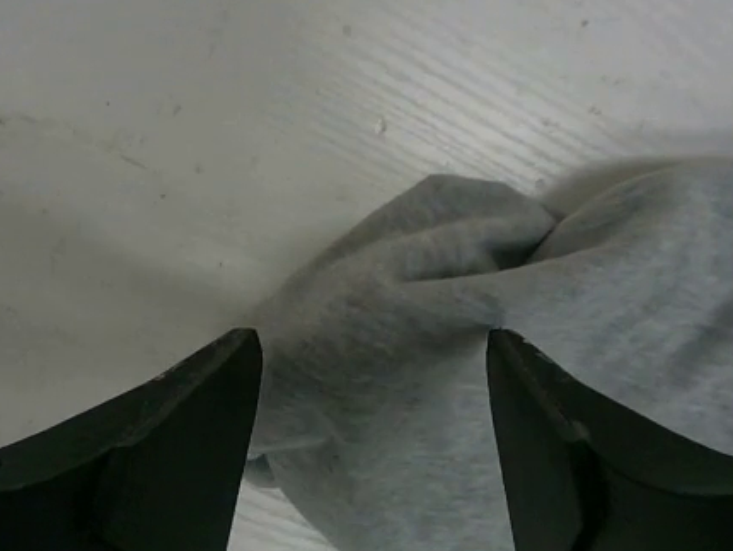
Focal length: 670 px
A string stretched from the spot at pixel (604,328) to the spot at pixel (275,422) would measure 0.090 meters.
The camera's distance to the spot at pixel (222,2) comes out to 0.159 meters.
In the real scene, the spot at pixel (454,139) and the spot at pixel (144,130) are separated by 0.079 meters, point to point.
Looking through the camera, the spot at pixel (69,304) is about 0.164 meters away.
The spot at pixel (454,139) is at a depth of 0.179 meters.
The range from the camera to the spot at pixel (604,328) is 0.177 meters.
